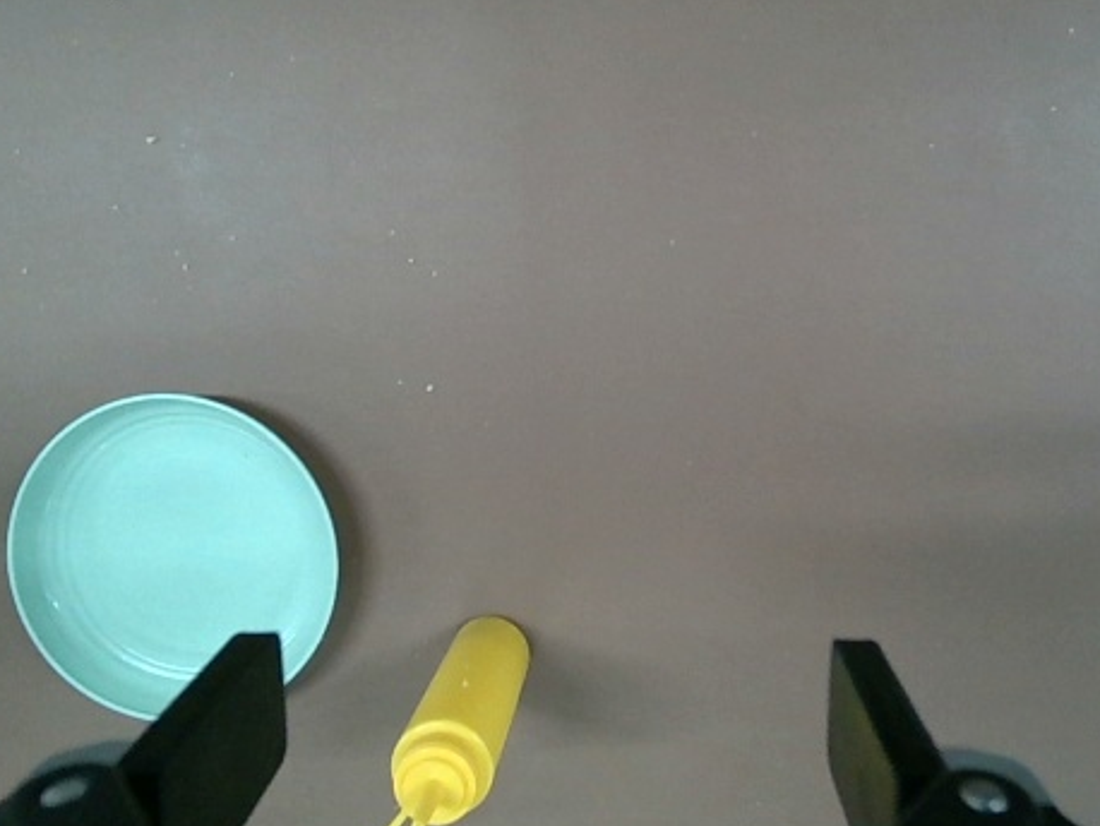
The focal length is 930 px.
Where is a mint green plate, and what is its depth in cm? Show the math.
Location: (171, 531)
Opposite edges: (12, 591), (326, 508)
Apparent size = √((326 - 12)² + (591 - 508)²) = 325 px
True size ≈ 19.5 cm
Distance from the camera = focal length × true size / apparent size = 930 × 19.5 / 325 = 55.8 cm
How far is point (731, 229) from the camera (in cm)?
54.4
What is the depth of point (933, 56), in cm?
53.3
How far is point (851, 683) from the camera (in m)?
0.13
